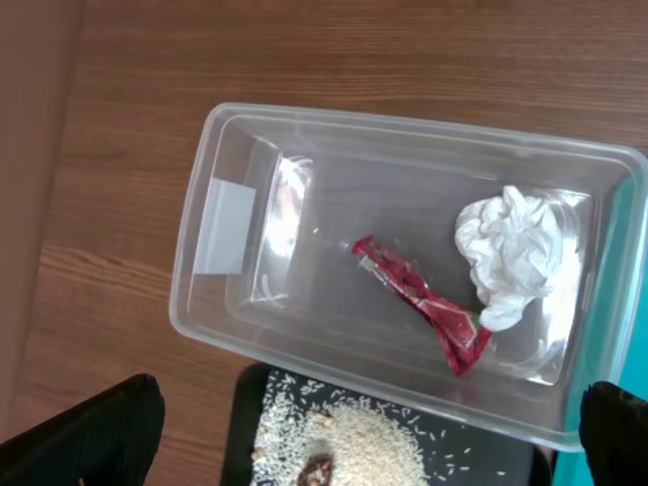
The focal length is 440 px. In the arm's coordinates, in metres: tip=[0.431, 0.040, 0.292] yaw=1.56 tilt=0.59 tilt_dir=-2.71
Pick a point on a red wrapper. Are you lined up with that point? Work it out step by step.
Red wrapper: pixel (463, 338)
Spot straight below the gripper: (464, 310)
Offset right in the picture: about 0.000 m
Offset up in the picture: about -0.023 m
Picture right, in the arm's axes = (cos(yaw), sin(yaw)) = (cos(1.56), sin(1.56)) = (0.011, 1.000)
Picture up, in the arm's axes = (-sin(yaw), cos(yaw)) = (-1.000, 0.011)
Move = offset right * picture right + offset up * picture up = 0.000 * (0.011, 1.000) + (-0.023) * (-1.000, 0.011) = (0.023, 0.000) m
Target = tip + move = (0.431, 0.040) + (0.023, 0.000) = (0.454, 0.040) m
Distance to move = sqrt(0.023^2 + 0.000^2) = 0.023 m
Lined up (within 0.02 m)? 0.023 >= 0.02, so no
